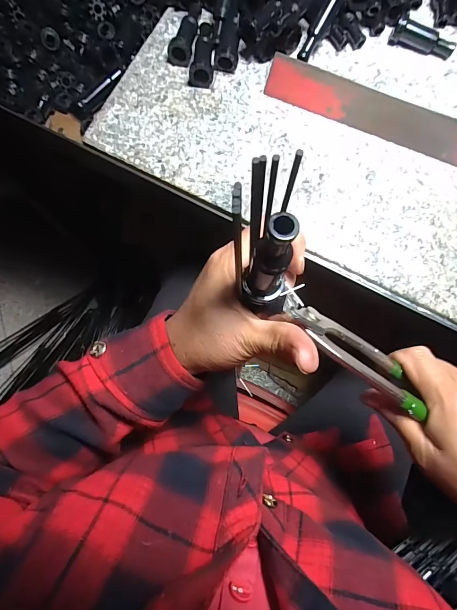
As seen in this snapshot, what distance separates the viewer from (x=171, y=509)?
203 mm

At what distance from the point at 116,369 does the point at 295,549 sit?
6.52 inches

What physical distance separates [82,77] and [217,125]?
0.511 ft

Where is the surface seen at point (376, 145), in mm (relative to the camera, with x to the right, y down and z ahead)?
(151, -161, 363)

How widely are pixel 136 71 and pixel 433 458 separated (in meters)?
0.442

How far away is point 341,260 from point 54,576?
0.309 metres

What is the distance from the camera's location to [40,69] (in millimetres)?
391

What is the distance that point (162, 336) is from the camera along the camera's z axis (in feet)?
0.778

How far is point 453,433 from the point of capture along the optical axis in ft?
0.662

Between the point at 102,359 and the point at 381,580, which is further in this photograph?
the point at 102,359

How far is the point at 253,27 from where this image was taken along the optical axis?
1.142 ft

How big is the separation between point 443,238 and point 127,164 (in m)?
0.319

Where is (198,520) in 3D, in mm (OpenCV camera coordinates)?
(-18, 131, 206)

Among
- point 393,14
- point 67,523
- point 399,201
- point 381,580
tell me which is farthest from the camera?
point 393,14

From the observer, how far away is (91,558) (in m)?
0.161

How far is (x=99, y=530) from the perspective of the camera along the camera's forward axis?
17.2 cm

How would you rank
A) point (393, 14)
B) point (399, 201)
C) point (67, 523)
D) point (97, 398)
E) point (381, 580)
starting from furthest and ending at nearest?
point (393, 14) → point (399, 201) → point (97, 398) → point (381, 580) → point (67, 523)

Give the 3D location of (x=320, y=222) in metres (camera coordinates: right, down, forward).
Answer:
(0.090, -0.080, 0.344)

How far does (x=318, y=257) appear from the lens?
0.337 metres

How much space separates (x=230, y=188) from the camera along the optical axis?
0.351 m

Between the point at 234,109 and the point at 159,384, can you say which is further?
the point at 234,109

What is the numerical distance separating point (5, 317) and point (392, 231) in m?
1.207
